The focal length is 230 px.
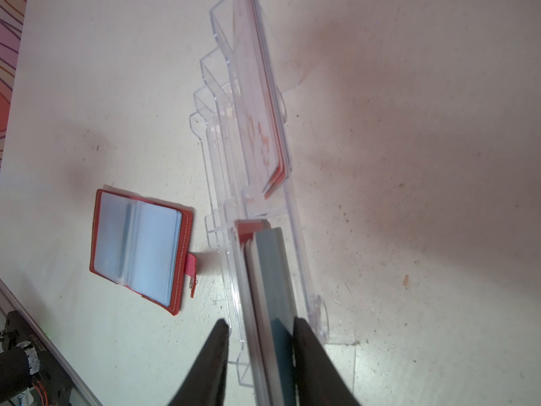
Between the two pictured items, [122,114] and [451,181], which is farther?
[122,114]

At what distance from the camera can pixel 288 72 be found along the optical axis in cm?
19.7

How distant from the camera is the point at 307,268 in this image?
0.19m

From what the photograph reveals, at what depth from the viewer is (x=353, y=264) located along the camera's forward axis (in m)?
0.17

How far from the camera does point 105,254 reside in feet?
0.90

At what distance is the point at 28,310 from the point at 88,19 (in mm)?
448

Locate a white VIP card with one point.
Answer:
[254,105]

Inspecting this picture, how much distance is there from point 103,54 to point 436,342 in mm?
456

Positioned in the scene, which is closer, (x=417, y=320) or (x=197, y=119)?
(x=417, y=320)

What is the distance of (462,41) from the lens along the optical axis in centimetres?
15.3

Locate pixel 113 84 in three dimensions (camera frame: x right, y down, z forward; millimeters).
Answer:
(-208, -147, 287)

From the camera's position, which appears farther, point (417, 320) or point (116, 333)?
point (116, 333)

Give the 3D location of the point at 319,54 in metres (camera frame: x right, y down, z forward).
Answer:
(0.039, -0.114, 0.187)

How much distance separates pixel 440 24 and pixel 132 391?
0.44 metres

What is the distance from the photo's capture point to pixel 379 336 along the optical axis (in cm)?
16.7

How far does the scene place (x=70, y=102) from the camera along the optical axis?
32.5 centimetres

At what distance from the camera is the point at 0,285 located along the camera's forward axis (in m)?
0.40

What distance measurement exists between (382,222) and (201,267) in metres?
0.17
